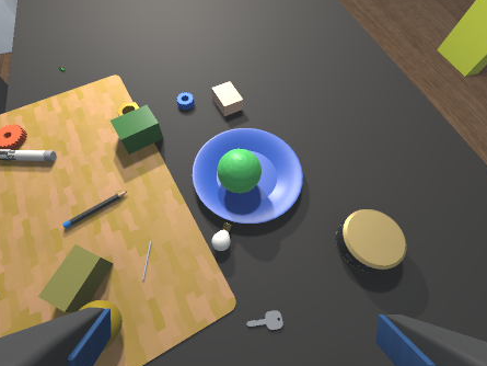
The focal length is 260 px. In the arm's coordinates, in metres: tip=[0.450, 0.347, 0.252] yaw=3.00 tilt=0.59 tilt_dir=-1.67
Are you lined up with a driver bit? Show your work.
Driver bit: at (147, 261)
Where the gripper would land: (230, 321)
Offset right in the picture ≈ -0.121 m
Offset up in the picture ≈ 0.075 m
Picture right, in the arm's axes = (cos(yaw), sin(yaw)) = (cos(3.00), sin(3.00)) = (-0.990, 0.141)
Picture up, in the arm's axes = (-sin(yaw), cos(yaw)) = (-0.141, -0.990)
Move = offset right · picture right + offset up · picture up = -0.121 · (-0.990, 0.141) + 0.075 · (-0.141, -0.990) = (0.109, -0.091) m
Target = tip + move = (0.450, 0.347) + (0.109, -0.091) = (0.559, 0.256) m
Length of the move = √(0.109² + (-0.091)²) = 0.142 m
Lined up (within 0.02 m)? 0.142 ≥ 0.02, so no
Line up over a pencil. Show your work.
Pencil: at (93, 209)
Where the gripper would land: (230, 321)
Offset right in the picture ≈ -0.214 m
Offset up in the picture ≈ 0.150 m
Picture right, in the arm's axes = (cos(yaw), sin(yaw)) = (cos(3.00), sin(3.00)) = (-0.990, 0.141)
Picture up, in the arm's axes = (-sin(yaw), cos(yaw)) = (-0.141, -0.990)
Move = offset right · picture right + offset up · picture up = -0.214 · (-0.990, 0.141) + 0.150 · (-0.141, -0.990) = (0.191, -0.179) m
Target = tip + move = (0.450, 0.347) + (0.191, -0.179) = (0.641, 0.168) m
Length of the move = √(0.191² + (-0.179)²) = 0.262 m
Lined up to begin with (within 0.02 m)? 0.262 ≥ 0.02, so no
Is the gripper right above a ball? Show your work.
Ball: at (239, 171)
Where the gripper would land: (230, 321)
Offset right in the picture ≈ 0.010 m
Offset up in the picture ≈ 0.188 m
Picture right, in the arm's axes = (cos(yaw), sin(yaw)) = (cos(3.00), sin(3.00)) = (-0.990, 0.141)
Picture up, in the arm's axes = (-sin(yaw), cos(yaw)) = (-0.141, -0.990)
Move = offset right · picture right + offset up · picture up = 0.010 · (-0.990, 0.141) + 0.188 · (-0.141, -0.990) = (-0.036, -0.185) m
Target = tip + move = (0.450, 0.347) + (-0.036, -0.185) = (0.414, 0.162) m
Length of the move = √((-0.036)² + (-0.185)²) = 0.188 m
Lined up (within 0.02 m)? 0.188 ≥ 0.02, so no
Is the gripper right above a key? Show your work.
Key: at (268, 320)
Where the gripper would land: (230, 321)
Offset right in the picture ≈ 0.049 m
Offset up in the picture ≈ 0.002 m
Picture right, in the arm's axes = (cos(yaw), sin(yaw)) = (cos(3.00), sin(3.00)) = (-0.990, 0.141)
Picture up, in the arm's axes = (-sin(yaw), cos(yaw)) = (-0.141, -0.990)
Move = offset right · picture right + offset up · picture up = 0.049 · (-0.990, 0.141) + 0.002 · (-0.141, -0.990) = (-0.049, 0.005) m
Target = tip + move = (0.450, 0.347) + (-0.049, 0.005) = (0.401, 0.352) m
Length of the move = √((-0.049)² + 0.005²) = 0.049 m
Lined up (within 0.02 m)? 0.049 ≥ 0.02, so no
